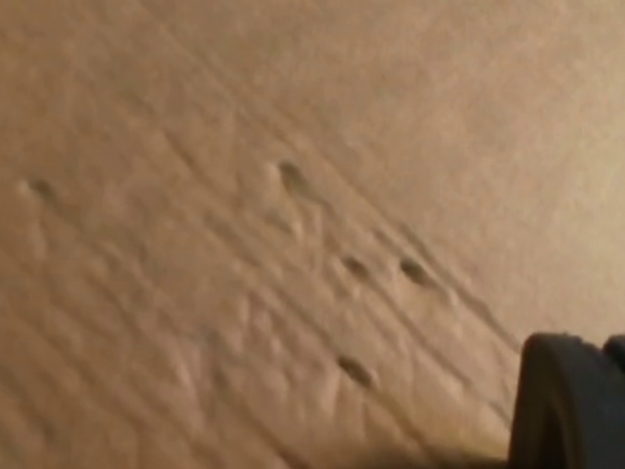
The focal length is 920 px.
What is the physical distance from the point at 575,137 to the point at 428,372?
69 mm

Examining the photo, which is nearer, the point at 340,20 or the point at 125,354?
the point at 125,354

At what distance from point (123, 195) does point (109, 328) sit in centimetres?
2.3

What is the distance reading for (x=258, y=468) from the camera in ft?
0.418

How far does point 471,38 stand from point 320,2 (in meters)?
0.034

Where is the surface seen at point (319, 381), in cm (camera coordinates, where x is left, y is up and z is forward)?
(-0.1, -2.2, 13.8)

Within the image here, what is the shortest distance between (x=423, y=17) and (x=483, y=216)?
5.0 centimetres

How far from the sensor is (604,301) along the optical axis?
0.169 meters

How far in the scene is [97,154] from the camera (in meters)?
0.144

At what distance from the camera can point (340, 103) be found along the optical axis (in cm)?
17.1

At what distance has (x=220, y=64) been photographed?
165mm

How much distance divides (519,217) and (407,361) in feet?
0.137

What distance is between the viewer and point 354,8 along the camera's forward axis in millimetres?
188

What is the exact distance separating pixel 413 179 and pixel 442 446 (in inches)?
1.95

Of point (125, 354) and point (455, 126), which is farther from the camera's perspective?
point (455, 126)

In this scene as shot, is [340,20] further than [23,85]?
Yes

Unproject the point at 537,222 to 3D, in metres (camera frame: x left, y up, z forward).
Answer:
(-0.041, 0.002, 0.174)

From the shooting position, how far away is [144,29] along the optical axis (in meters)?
0.163

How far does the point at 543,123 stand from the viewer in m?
0.189

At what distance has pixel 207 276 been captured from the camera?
0.140 meters

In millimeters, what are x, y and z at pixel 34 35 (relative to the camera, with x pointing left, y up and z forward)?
(47, 34, 152)
